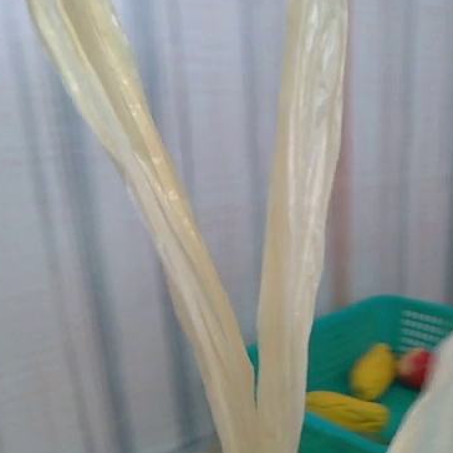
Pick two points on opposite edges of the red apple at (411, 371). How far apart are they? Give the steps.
True span: about 5.2 cm
Endpoints: (408, 385), (418, 349)
Apparent span = sqrt((418 - 408)^2 + (385 - 349)^2) = 37 px
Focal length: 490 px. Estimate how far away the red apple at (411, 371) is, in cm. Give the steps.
Depth = focal length * true span / apparent span = 490 * 5.2 / 37 = 68.9 cm
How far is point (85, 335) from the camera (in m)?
0.522
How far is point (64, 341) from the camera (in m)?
0.510
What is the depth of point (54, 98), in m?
0.459
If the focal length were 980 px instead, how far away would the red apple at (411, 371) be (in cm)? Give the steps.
Depth = focal length * true span / apparent span = 980 * 5.2 / 37 = 137.7 cm
